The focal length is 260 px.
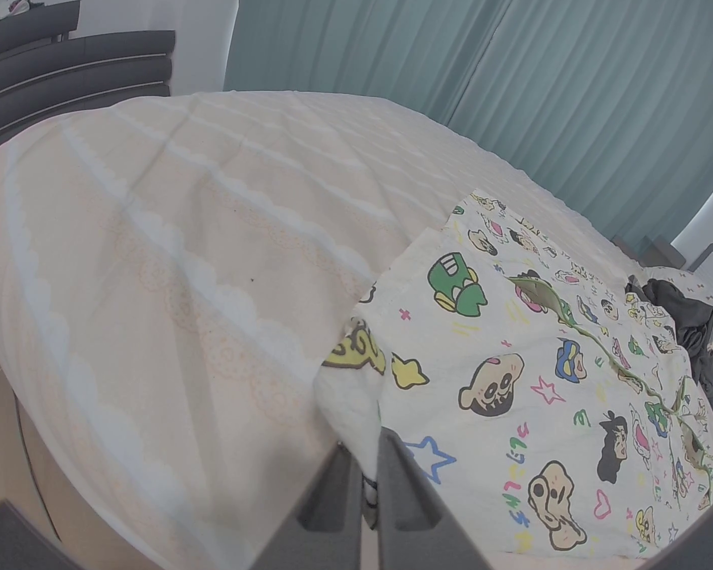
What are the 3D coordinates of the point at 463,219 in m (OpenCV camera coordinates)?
(0.121, -0.075, 0.278)

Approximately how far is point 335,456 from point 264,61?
2.19 metres

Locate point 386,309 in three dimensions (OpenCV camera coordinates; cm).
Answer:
(1.7, 1.4, 14.5)

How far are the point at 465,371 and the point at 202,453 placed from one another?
0.12 metres

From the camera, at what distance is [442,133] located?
2.883 feet

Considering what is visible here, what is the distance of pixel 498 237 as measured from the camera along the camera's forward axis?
0.976 feet

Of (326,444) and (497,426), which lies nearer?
(326,444)

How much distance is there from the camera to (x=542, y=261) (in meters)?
0.31

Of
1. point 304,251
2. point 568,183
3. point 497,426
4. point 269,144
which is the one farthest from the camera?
point 568,183

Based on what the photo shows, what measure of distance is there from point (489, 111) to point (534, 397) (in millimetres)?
1588

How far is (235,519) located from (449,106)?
5.563ft

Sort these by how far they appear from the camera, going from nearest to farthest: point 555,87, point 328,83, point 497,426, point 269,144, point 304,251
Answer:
point 497,426 → point 304,251 → point 269,144 → point 555,87 → point 328,83

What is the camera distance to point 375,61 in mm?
1239

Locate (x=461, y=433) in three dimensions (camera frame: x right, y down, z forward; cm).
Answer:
(4.6, 6.6, 10.0)

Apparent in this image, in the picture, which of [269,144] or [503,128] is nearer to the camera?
[269,144]

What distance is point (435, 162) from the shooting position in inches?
18.36

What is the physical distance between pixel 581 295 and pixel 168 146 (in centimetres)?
51.9

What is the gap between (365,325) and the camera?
0.13 meters

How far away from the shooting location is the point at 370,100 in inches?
35.16

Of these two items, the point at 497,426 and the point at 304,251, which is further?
the point at 304,251

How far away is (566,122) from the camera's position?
40.36 inches

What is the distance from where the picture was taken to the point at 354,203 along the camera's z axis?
23.1 centimetres

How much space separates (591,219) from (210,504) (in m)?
1.97
